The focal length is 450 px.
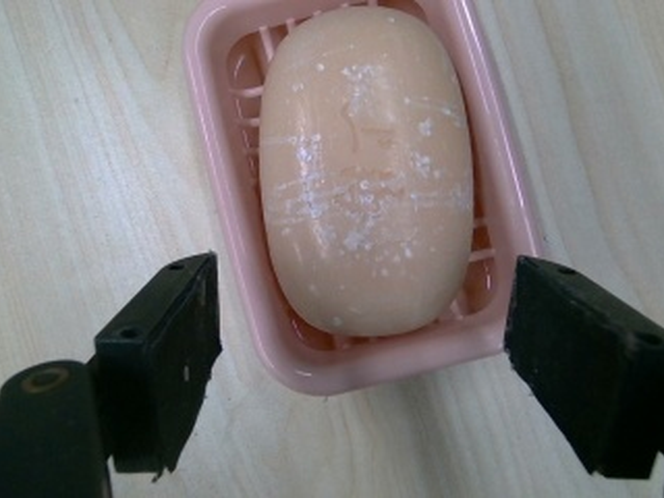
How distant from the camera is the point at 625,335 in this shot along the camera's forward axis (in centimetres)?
6.6

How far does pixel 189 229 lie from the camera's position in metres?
0.161

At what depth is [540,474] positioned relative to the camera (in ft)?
0.510

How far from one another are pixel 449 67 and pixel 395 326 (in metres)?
0.072

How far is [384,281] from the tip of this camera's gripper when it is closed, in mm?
9

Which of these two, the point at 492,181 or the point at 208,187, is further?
the point at 208,187

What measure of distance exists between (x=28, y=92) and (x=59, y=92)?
12 mm

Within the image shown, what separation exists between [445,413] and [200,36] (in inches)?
5.67

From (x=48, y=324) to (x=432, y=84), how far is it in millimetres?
154

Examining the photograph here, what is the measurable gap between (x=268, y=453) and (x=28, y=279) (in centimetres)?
10.8

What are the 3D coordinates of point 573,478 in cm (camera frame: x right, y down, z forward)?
(8.2, 7.8, 15.5)

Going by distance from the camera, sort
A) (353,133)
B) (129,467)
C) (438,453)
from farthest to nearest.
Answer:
1. (438,453)
2. (353,133)
3. (129,467)

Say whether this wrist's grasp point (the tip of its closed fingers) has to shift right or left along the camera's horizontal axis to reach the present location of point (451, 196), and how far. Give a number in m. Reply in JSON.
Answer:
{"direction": "right", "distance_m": 0.025}

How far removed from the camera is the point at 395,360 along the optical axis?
0.126m

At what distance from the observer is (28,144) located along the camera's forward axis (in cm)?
16.3

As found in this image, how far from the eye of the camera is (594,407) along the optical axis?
71mm

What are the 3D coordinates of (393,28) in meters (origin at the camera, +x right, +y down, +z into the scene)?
(0.016, -0.059, 0.120)

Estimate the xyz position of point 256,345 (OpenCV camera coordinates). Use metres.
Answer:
(-0.021, 0.027, 0.127)

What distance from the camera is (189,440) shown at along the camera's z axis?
0.520 feet

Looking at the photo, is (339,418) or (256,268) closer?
(256,268)

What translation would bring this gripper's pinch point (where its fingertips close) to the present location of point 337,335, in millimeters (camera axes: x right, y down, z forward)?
(-4, 18, 14)

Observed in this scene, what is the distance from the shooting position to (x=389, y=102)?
0.115 m

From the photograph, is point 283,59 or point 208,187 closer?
point 283,59

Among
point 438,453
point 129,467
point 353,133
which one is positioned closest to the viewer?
point 129,467

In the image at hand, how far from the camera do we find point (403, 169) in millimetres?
115

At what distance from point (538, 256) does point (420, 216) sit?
0.125 ft

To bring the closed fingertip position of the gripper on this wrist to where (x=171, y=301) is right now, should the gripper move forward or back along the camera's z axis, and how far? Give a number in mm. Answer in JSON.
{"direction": "back", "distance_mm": 39}
